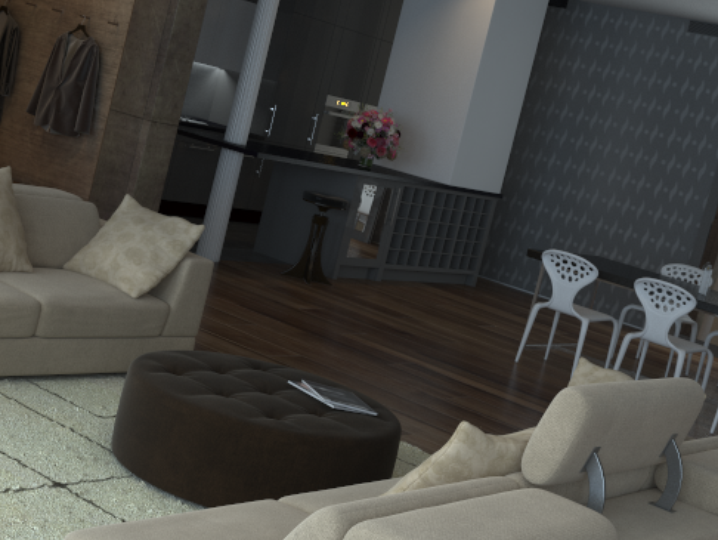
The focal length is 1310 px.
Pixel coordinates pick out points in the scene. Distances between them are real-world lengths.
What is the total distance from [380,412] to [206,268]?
1.49 m

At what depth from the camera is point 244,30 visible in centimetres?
1309

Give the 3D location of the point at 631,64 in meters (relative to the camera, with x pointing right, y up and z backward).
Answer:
(2.68, 2.02, -12.83)

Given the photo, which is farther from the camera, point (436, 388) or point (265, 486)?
point (436, 388)

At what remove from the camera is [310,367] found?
7261 millimetres

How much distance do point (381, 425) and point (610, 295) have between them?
8.39 metres

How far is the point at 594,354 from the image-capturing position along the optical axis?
33.9 feet

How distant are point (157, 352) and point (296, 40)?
8460mm

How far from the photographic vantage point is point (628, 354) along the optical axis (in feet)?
35.5

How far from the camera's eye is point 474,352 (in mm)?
9050

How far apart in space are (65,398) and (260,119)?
8.04 metres

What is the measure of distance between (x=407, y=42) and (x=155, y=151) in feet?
13.3

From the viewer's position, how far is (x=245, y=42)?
13156mm

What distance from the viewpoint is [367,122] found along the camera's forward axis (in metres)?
11.4

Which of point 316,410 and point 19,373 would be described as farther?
point 19,373

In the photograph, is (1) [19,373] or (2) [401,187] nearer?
(1) [19,373]

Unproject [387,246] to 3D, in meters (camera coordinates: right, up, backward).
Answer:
(0.25, 0.21, -11.42)

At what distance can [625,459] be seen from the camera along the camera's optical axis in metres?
3.50

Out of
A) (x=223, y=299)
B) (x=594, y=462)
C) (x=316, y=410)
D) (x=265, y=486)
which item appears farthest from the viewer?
(x=223, y=299)

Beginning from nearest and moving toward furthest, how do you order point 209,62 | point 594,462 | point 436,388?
point 594,462
point 436,388
point 209,62

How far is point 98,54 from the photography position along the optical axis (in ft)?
29.8

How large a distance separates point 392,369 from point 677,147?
5805mm

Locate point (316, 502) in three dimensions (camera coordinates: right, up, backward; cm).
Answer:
(-12, -64, -368)
